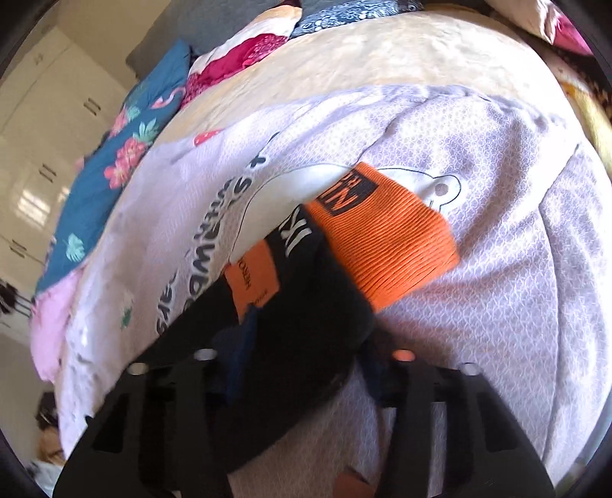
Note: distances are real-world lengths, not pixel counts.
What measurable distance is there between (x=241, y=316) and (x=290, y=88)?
0.302 m

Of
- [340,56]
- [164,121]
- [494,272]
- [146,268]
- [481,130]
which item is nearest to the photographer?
[494,272]

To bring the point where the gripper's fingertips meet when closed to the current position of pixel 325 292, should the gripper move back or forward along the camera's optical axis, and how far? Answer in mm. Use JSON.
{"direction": "back", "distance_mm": 28}

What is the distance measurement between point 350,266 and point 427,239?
0.113 ft

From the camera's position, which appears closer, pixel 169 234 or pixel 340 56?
pixel 169 234

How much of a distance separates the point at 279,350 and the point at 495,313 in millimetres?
96

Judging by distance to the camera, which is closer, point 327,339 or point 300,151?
point 327,339

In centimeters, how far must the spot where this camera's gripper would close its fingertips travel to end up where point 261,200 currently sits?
8.9

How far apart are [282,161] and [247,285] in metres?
0.098

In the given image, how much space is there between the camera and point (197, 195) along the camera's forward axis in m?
0.215

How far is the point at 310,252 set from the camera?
0.112 meters

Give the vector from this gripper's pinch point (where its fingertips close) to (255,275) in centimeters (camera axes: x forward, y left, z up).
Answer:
(0.6, 3.0, 2.3)

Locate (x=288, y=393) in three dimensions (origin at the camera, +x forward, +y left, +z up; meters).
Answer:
(0.092, 0.007, -0.064)

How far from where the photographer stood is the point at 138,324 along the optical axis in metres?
0.188

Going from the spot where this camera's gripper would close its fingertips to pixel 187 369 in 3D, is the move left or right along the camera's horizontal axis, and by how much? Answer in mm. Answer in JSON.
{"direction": "left", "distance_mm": 41}

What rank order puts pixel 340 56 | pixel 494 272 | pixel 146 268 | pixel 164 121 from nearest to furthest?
pixel 494 272 < pixel 146 268 < pixel 340 56 < pixel 164 121

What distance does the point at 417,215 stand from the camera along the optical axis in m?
0.092

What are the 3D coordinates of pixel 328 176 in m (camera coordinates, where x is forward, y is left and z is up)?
(0.146, -0.015, 0.048)

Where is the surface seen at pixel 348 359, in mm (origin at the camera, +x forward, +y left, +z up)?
(89, -18, -44)

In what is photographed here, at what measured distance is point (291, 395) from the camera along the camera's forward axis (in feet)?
0.299

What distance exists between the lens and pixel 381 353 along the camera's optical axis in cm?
7.8

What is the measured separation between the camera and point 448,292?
0.275 feet

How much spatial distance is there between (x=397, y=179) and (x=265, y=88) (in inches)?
13.14

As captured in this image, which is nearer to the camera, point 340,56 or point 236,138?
point 236,138

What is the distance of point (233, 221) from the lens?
0.173m

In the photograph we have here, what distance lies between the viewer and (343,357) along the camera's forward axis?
8.9 cm

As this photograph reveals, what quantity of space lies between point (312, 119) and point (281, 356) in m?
0.184
